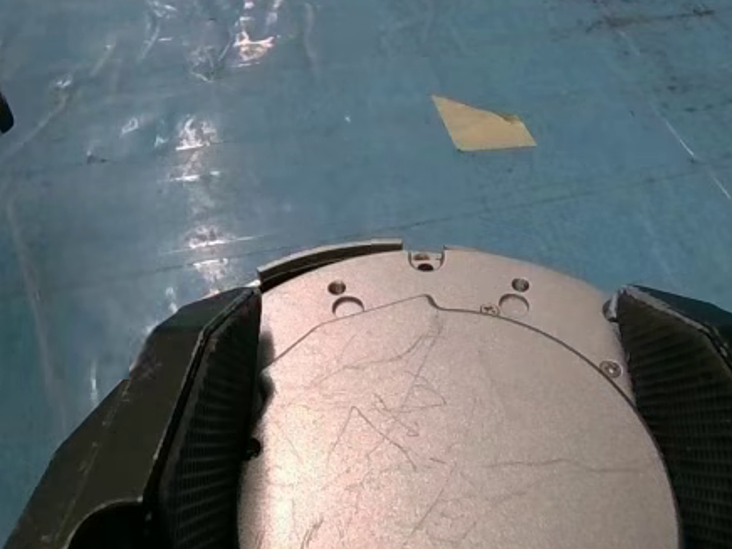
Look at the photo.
### distance from camera to the surface at x=254, y=306? In millimeters, please.
100

### Estimate how far from the lens the scratched grey lid seen at x=455, y=481 is. In millimeters, please.
82

### Along the viewing direction, how far away is the surface at x=566, y=375? In millimeters, please.
93

### Can you tell me which is farther away, the surface at x=395, y=324 or the surface at x=84, y=318?
surface at x=84, y=318

### What is the true 3D distance from the scratched grey lid seen at x=455, y=481 to the surface at x=118, y=420? In millimeters, please.
40

### How far away from the viewer does the surface at x=118, y=420 sit? In millimeters, please.
70

### Less than 200 millimeters between the lens and the surface at x=313, y=465?
Yes

### How much is the distance from the surface at x=84, y=318 to the surface at x=566, y=375? In millimeters, please.
110

